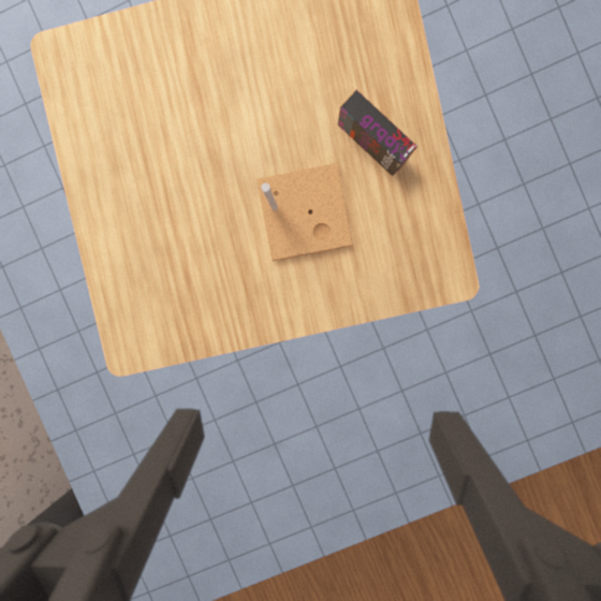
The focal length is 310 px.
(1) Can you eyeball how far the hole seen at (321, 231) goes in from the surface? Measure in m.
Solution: 0.005
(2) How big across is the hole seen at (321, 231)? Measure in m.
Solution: 0.020
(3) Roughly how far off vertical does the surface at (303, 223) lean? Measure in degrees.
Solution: 90
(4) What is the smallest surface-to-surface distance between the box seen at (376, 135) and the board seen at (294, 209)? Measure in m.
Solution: 0.033
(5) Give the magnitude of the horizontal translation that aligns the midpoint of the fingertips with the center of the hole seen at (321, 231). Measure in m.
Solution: 0.109
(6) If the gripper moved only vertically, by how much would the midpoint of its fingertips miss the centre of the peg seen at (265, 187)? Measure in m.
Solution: 0.143
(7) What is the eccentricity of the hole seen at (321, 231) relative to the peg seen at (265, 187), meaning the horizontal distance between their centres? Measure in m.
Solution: 0.060
